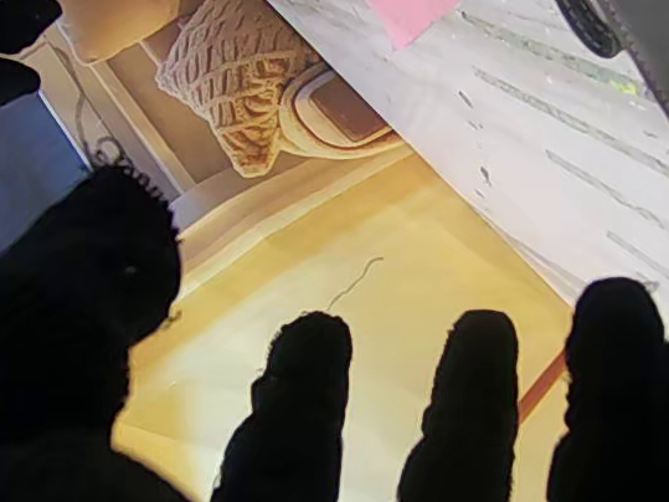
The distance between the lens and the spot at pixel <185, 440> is 57.0 centimetres.
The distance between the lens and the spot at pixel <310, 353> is 14.0 centimetres.
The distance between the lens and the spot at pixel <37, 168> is 71.5 centimetres.
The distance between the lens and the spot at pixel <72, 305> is 7.3 centimetres.
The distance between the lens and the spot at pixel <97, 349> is 7.2 centimetres.
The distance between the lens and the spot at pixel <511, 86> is 32.4 centimetres.
